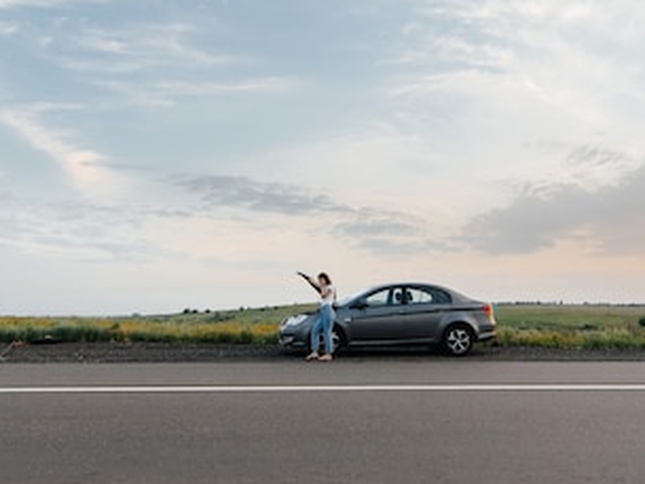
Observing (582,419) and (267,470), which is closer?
(267,470)

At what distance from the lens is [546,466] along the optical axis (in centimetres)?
718

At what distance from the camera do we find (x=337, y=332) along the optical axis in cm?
1788

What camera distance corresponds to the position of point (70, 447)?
7.93m

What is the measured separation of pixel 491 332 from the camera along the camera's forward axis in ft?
58.6

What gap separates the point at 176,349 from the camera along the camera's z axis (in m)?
17.8

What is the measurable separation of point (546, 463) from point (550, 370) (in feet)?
22.2

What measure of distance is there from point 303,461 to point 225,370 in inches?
256

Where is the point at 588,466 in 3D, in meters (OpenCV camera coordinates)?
(2.30, 1.92, 7.18)

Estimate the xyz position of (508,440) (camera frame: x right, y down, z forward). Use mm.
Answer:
(1808, 1915, 8109)

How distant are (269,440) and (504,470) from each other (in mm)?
2275

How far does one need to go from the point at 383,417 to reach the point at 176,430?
2.20 metres

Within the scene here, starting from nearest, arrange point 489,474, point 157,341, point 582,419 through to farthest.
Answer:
point 489,474, point 582,419, point 157,341

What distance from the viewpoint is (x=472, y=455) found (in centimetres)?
751

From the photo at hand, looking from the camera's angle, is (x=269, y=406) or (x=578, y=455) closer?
(x=578, y=455)

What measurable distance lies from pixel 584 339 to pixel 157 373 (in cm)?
1207

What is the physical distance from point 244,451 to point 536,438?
2829 mm

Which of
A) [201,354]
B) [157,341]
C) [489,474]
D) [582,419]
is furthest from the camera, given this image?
[157,341]

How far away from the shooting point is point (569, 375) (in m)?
13.1

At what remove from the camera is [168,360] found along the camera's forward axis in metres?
15.6

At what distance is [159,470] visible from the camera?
7.10 m

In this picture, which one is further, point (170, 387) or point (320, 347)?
point (320, 347)

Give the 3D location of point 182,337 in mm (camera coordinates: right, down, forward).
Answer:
(-3513, 2402, 21847)
